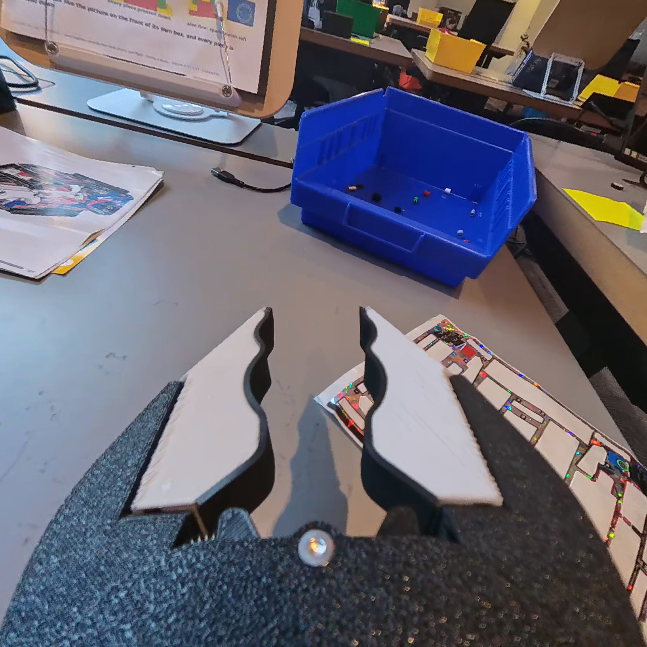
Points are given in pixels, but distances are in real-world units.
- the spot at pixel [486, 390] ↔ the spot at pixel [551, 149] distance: 49 centimeters.
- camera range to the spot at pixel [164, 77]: 39 centimeters.
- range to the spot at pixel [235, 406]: 8 centimeters.
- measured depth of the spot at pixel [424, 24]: 315 centimeters.
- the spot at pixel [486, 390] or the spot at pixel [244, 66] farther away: The spot at pixel [244, 66].
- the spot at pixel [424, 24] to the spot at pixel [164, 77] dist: 385 centimeters.
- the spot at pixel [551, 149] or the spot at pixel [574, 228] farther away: The spot at pixel [551, 149].
